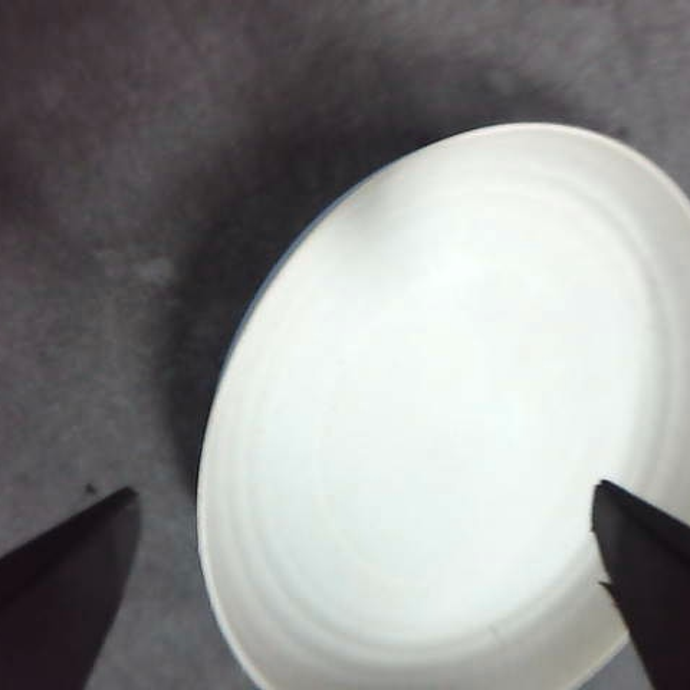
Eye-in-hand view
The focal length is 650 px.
> how far forward along the gripper's pointing direction is the white plate near (496, 334) relative to the finger tips
Roughly is fine. Don't use digits.
eleven centimetres
> The gripper must shift which way to line up with the white plate near (496, 334), left or right?
right
